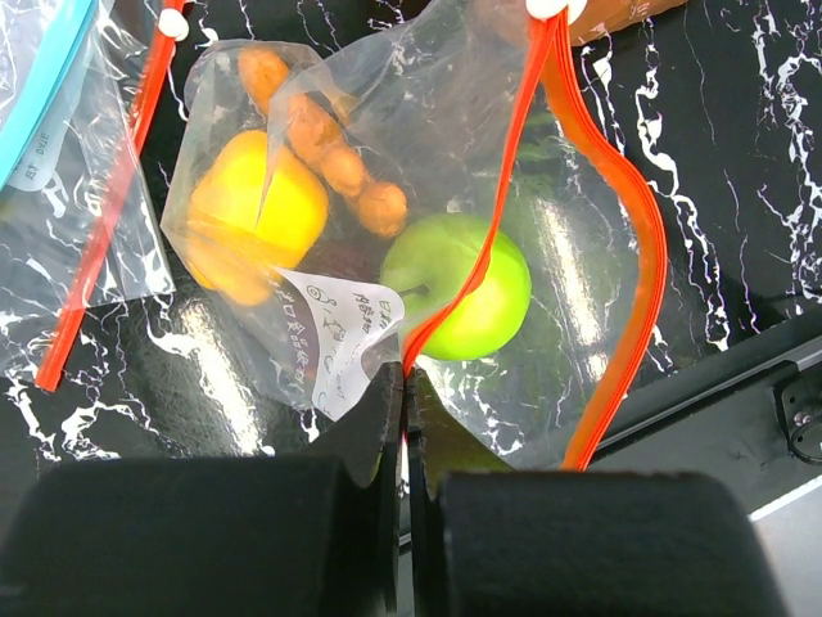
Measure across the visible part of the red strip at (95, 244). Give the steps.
Actual size ≈ 23.4 cm
Edges: (46, 388), (167, 37)
Size in the image = √((167 − 46)² + (388 − 37)²) = 371 px
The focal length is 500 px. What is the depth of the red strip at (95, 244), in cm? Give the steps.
Distance = focal length × actual size ÷ size in the image = 500 × 23.4 ÷ 371 = 31.5 cm
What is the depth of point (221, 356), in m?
0.341
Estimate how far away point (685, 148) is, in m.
0.401
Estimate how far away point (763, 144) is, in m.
0.418
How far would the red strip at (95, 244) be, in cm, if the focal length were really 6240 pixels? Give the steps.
Distance = focal length × actual size ÷ size in the image = 6240 × 23.4 ÷ 371 = 393.6 cm
